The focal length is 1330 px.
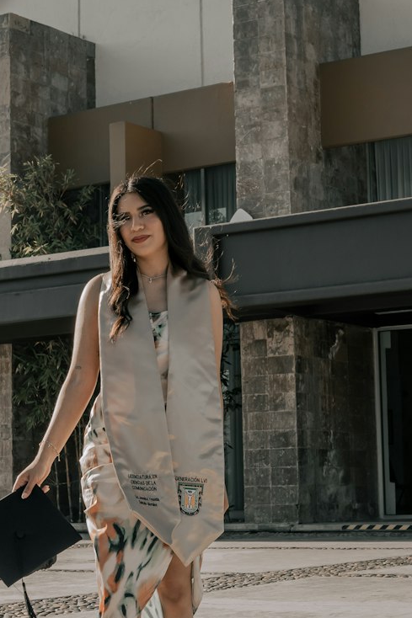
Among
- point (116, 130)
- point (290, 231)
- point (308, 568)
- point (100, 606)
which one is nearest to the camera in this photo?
point (100, 606)

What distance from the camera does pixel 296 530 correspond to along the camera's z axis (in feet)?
52.9

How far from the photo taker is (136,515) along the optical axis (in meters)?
3.86

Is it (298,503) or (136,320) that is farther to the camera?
(298,503)

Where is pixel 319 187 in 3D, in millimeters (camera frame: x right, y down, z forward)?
(1491, -1599, 17576)

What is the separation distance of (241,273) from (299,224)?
0.93 metres

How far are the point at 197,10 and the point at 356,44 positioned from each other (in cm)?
279

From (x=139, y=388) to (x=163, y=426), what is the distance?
134 millimetres

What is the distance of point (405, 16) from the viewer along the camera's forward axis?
18.4 meters

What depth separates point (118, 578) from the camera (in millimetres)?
3863

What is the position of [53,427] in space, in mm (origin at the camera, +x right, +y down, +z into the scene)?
(-478, 371, 4144)

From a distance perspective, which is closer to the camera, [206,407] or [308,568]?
[206,407]

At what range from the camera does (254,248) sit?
622 inches

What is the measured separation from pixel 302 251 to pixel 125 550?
11.7m

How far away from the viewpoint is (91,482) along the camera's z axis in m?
3.94

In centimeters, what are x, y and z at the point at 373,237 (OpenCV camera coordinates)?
(187, -79, 1494)

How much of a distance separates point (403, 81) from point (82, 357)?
552 inches

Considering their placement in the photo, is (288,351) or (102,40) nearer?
(288,351)

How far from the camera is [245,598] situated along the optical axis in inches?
298

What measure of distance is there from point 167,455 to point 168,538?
0.24 m

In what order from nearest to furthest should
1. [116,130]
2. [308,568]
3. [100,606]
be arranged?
1. [100,606]
2. [308,568]
3. [116,130]

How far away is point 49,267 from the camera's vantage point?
17.1m

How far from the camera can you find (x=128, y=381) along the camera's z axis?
393 centimetres
